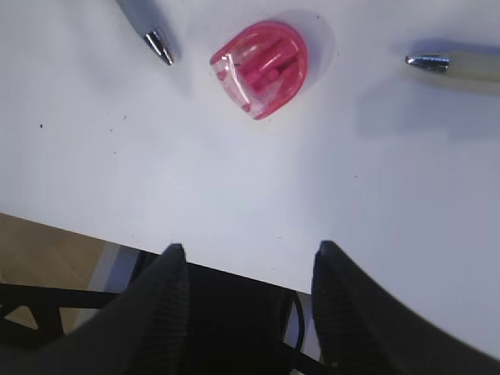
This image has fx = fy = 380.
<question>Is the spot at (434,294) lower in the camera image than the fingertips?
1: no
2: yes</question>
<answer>2: yes</answer>
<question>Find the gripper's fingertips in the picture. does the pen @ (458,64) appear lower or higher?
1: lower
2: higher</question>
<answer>2: higher</answer>
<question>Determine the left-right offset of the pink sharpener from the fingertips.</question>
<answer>Right 0.007 m</answer>
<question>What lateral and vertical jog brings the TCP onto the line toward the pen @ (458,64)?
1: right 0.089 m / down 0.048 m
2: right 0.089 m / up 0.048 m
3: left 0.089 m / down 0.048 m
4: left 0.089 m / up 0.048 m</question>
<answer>2: right 0.089 m / up 0.048 m</answer>
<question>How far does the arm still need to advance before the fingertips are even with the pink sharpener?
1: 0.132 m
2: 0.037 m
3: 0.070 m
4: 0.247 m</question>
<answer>3: 0.070 m</answer>
